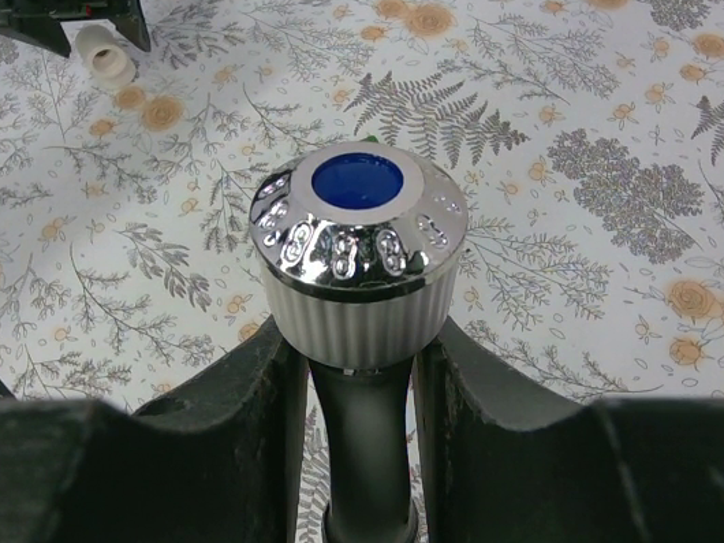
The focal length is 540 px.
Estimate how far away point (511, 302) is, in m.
0.377
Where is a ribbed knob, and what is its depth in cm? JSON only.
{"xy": [359, 229], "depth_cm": 8.4}
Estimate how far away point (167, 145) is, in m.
0.465
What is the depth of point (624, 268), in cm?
38.1
